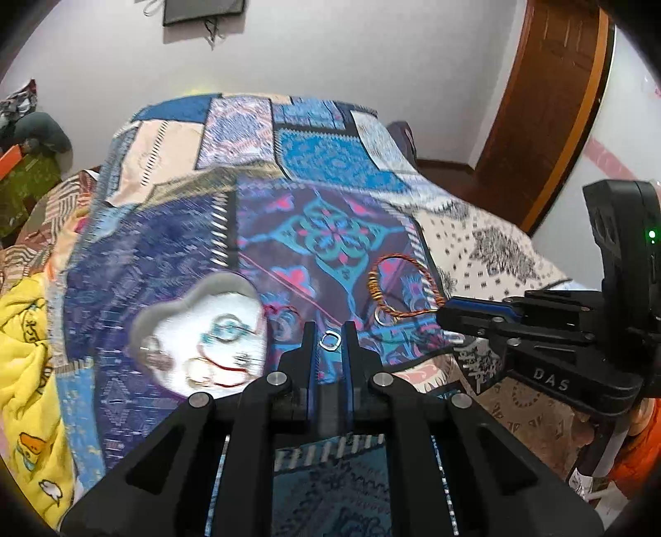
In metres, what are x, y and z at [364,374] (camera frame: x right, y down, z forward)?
(0.012, 0.039, 0.085)

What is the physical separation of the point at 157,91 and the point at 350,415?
1.504 meters

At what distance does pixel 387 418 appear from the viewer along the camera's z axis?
66mm

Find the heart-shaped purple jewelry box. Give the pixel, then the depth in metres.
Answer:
[164,308], 0.149 metres

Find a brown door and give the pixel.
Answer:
[550, 107]

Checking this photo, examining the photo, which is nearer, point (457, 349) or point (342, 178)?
point (457, 349)

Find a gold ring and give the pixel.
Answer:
(381, 317)

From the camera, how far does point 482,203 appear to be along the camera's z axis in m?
1.698

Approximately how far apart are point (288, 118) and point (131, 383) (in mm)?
633

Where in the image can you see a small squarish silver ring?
[329, 340]

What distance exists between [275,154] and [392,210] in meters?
0.323

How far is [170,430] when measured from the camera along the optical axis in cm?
4.9

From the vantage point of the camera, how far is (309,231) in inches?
9.40

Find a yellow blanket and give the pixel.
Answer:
[24,371]

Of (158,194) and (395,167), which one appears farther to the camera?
(395,167)

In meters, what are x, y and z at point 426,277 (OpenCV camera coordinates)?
(0.100, 0.012, 0.254)

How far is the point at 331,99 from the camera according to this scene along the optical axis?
122.7cm

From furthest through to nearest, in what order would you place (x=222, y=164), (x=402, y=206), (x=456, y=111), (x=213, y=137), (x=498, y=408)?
(x=456, y=111) → (x=213, y=137) → (x=222, y=164) → (x=402, y=206) → (x=498, y=408)

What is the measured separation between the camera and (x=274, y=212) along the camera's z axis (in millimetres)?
246

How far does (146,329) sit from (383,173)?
52.9 cm

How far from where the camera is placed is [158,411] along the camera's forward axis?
119 millimetres

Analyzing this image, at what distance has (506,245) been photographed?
0.270 metres
